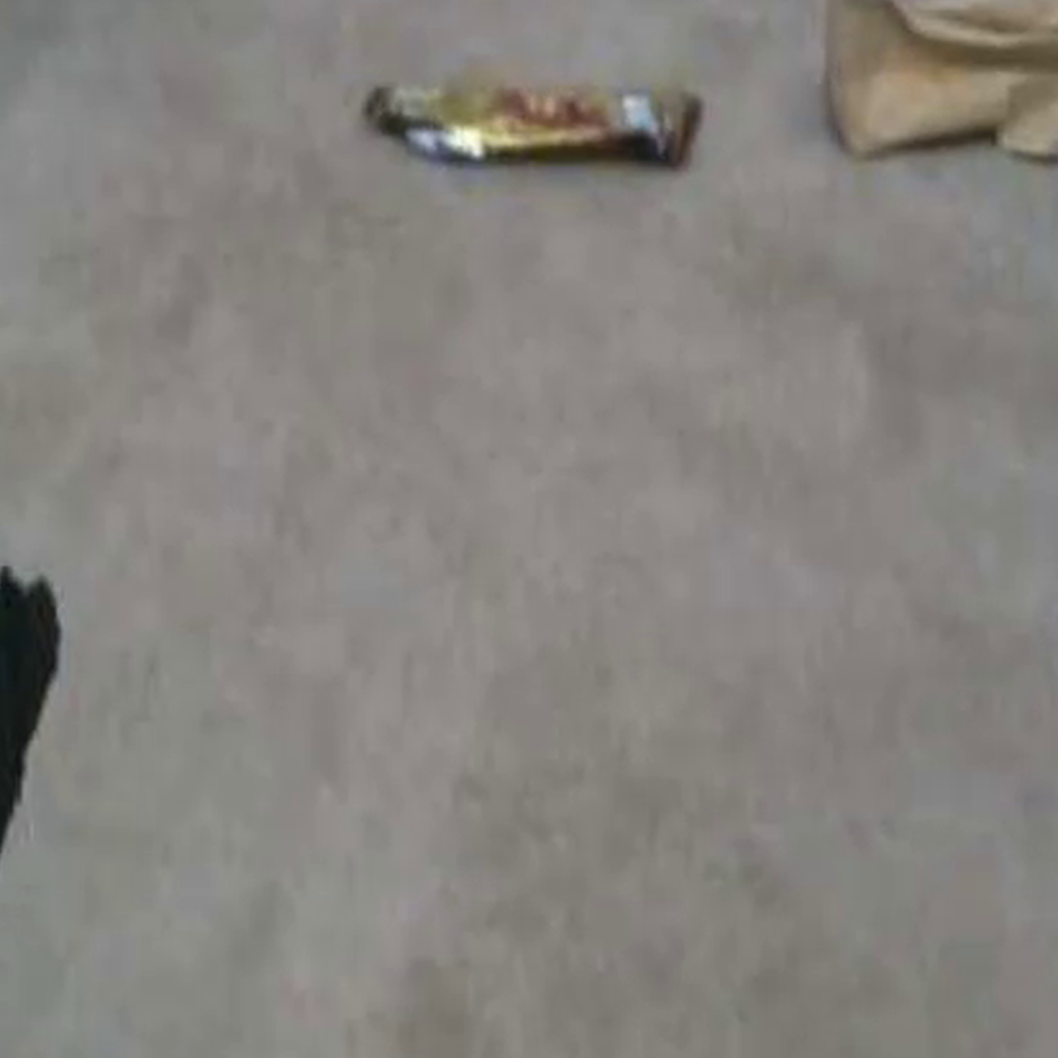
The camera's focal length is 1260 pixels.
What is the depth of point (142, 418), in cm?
63.6
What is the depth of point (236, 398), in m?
0.643
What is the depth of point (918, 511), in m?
0.571
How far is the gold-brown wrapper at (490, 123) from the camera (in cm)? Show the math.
Actual size ≈ 20.0 cm
Edges: (369, 121), (695, 129)
Size in pixels = √((695 − 369)² + (129 − 121)²) = 326 px
Distance from the camera = focal length × actual size / size in pixels = 1260 × 20.0 / 326 = 77.3 cm
